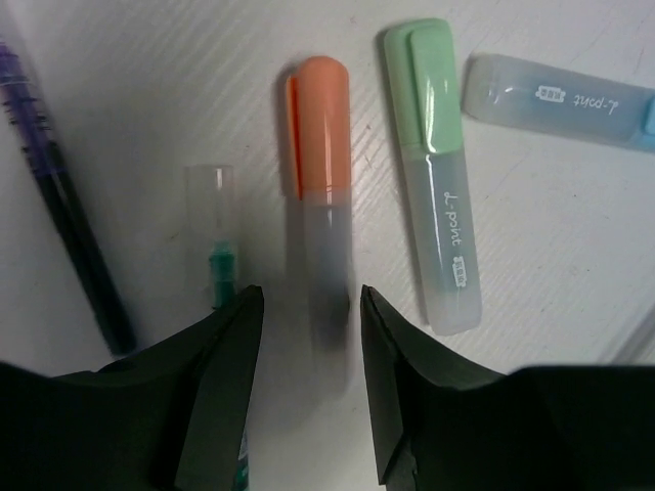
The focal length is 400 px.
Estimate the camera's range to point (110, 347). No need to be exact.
0.14 m
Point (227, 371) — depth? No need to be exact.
0.10 m
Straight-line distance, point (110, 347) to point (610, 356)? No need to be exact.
0.23 m
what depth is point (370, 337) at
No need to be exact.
0.12 m
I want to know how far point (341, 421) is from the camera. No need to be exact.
0.17 m
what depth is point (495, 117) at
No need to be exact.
0.15 m
